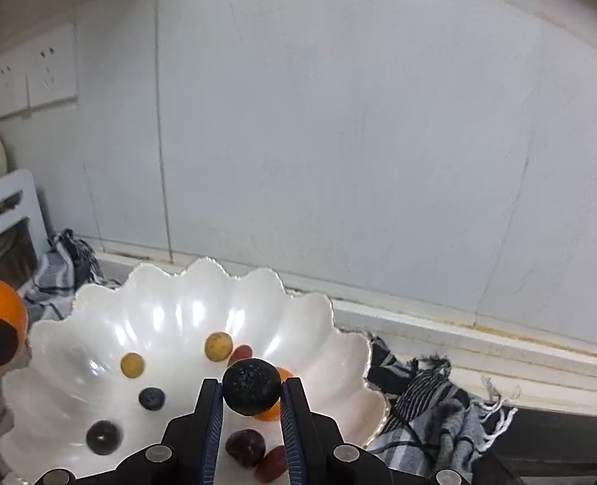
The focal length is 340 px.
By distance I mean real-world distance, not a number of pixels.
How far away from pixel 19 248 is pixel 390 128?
45.4cm

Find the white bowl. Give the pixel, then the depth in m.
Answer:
[302, 319], 0.313 m

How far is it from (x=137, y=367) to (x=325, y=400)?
0.555 feet

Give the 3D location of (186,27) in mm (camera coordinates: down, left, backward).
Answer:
(-201, 91, -258)

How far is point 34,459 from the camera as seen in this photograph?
143 mm

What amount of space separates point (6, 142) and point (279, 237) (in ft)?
1.368

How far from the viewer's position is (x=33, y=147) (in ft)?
1.122

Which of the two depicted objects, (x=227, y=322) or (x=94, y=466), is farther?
(x=227, y=322)

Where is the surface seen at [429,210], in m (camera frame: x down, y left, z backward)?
(-0.031, -0.118, -0.294)

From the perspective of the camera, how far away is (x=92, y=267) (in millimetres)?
367

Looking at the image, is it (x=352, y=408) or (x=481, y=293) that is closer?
(x=352, y=408)

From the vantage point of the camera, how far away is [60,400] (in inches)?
8.20

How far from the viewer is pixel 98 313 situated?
0.277 meters

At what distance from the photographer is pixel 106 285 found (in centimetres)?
35.5

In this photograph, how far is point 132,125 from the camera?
312mm

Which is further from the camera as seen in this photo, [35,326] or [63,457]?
[35,326]

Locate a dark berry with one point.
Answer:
[250,387]

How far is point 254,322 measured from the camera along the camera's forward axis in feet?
1.064

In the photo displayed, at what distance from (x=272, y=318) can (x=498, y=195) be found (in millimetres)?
244
